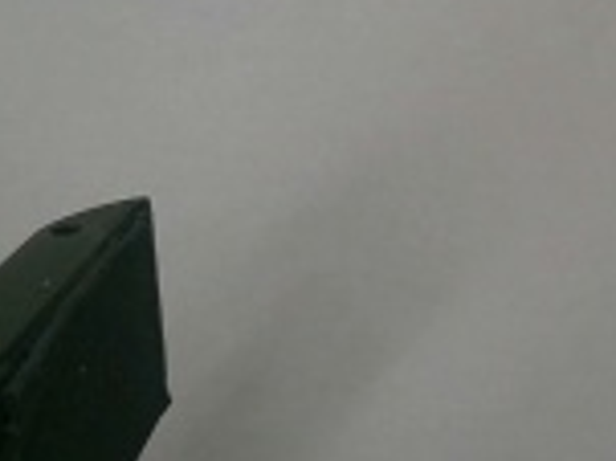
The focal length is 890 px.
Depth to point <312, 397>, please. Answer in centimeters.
14.7 cm
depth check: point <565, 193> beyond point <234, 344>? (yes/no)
Yes
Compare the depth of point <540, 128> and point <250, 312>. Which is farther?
Point <540, 128>
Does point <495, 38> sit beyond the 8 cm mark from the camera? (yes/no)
Yes
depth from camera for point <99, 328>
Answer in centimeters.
8.7 cm
